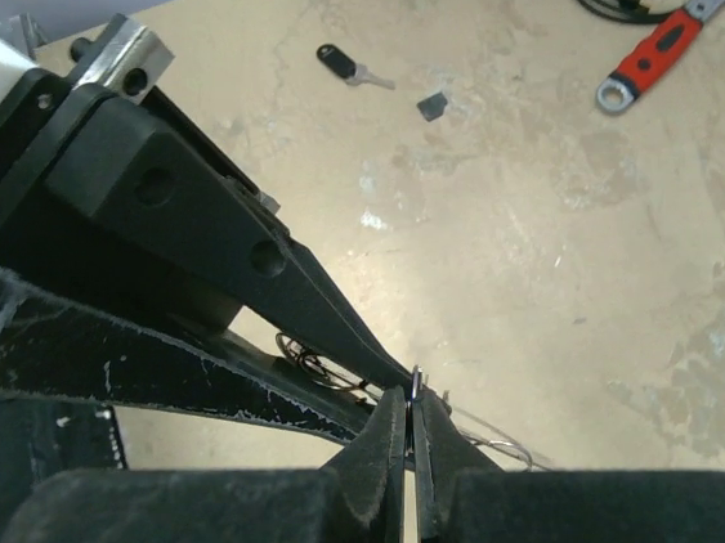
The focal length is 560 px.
The image puts the point at (649, 63) at a depth of 49 centimeters.
The estimated depth of the point at (457, 139) from the camera is 51 centimeters.
Measured from the camera, the point at (307, 387) is 15 centimeters away.
The range from the camera to the point at (518, 7) is 55 centimeters.
The point at (556, 76) sits 52 centimeters from the camera.
Looking through the camera, the point at (504, 236) is about 47 centimeters away.
The point at (643, 354) has a depth from the camera of 42 centimeters.
